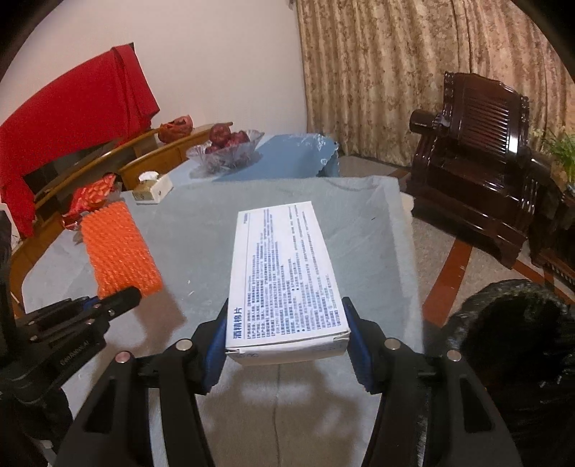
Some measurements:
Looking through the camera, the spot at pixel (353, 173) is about one thousand seven hundred fifty-two millimetres away.
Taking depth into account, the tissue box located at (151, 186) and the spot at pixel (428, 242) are one thousand two hundred thirty millimetres apart.
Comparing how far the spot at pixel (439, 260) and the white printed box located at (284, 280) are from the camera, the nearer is the white printed box located at (284, 280).
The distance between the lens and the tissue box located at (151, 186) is five hundred twenty-seven millimetres.
